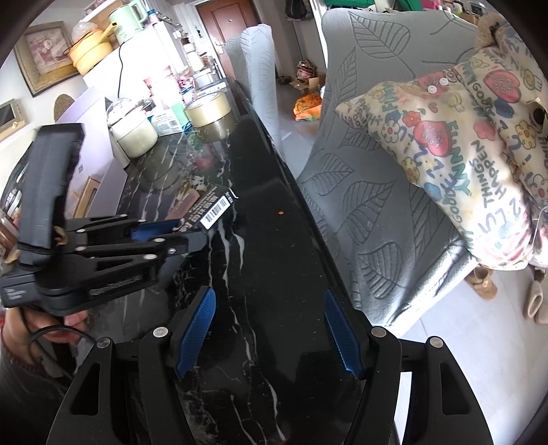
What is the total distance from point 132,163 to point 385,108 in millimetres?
546

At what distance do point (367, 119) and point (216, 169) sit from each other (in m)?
0.204

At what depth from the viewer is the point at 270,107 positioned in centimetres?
53.6

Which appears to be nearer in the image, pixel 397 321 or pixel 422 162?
pixel 422 162

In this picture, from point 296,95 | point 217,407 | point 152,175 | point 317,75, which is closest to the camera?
point 217,407

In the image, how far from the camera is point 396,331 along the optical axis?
278mm

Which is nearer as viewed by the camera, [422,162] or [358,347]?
[358,347]

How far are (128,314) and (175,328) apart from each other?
0.515 ft

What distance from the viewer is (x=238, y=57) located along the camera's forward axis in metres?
0.586

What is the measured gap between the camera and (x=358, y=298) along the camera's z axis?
32.4 cm

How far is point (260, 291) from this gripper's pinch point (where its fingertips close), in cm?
3.3

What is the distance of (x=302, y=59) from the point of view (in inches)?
76.69

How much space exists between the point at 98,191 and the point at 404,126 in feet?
1.424

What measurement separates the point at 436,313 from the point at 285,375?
0.931 metres

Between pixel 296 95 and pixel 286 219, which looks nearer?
pixel 286 219

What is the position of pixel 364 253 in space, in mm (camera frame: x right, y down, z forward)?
(152, 32, 312)

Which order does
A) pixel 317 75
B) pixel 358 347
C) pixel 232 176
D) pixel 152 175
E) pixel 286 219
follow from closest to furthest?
pixel 358 347
pixel 286 219
pixel 232 176
pixel 152 175
pixel 317 75

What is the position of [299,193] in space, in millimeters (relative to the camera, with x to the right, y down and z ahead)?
(31, -43, 218)

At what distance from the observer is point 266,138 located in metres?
0.298

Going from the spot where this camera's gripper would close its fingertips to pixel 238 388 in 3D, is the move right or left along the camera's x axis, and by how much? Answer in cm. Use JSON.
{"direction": "left", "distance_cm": 2.3}

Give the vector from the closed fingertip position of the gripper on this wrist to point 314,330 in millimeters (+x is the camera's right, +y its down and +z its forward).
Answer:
(30, 30, 3)

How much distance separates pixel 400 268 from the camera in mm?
246

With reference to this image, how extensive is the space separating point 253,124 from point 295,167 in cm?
108.8

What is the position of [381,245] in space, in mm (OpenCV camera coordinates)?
(163, 18, 279)

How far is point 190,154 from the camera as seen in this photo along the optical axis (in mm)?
339

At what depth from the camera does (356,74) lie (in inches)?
10.00

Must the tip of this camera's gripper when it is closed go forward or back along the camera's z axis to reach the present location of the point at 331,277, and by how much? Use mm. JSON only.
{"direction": "forward", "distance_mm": 25}
